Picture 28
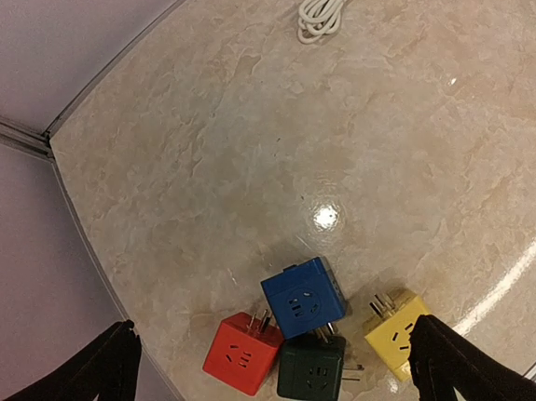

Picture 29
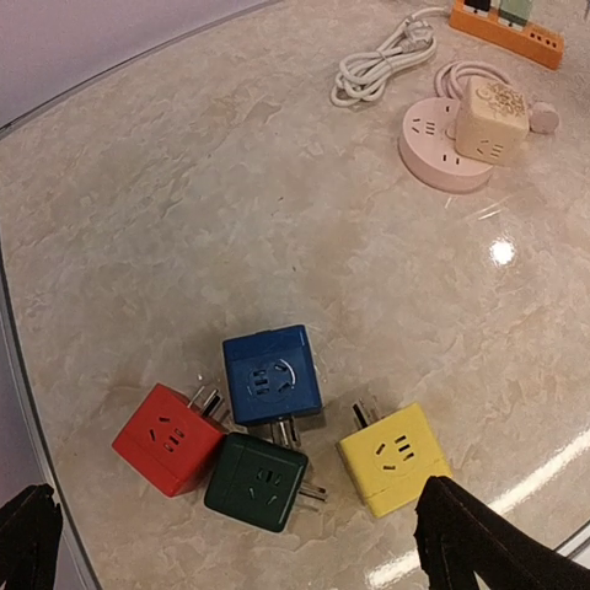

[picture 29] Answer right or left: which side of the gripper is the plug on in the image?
left
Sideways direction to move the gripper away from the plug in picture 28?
left
